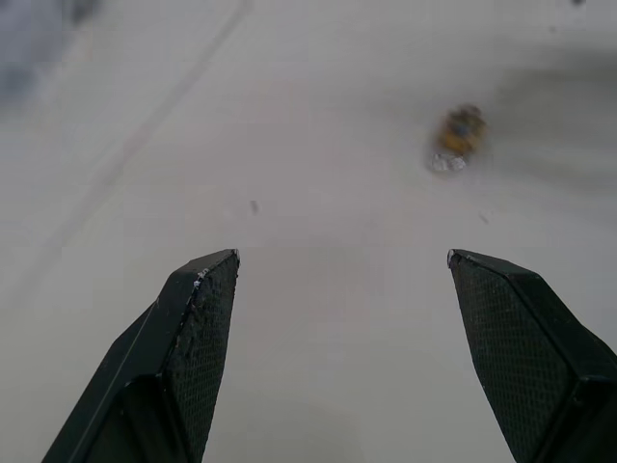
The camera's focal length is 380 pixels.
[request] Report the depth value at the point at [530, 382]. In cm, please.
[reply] Looks like 6.7 centimetres.
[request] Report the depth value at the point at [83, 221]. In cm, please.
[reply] Looks like 20.0 centimetres.
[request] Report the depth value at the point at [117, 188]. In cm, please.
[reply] Looks like 21.1 centimetres.
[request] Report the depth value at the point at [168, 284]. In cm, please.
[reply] Looks like 7.3 centimetres.
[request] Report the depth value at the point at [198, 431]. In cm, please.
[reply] Looks like 6.9 centimetres.
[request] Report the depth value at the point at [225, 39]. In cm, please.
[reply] Looks like 28.3 centimetres.
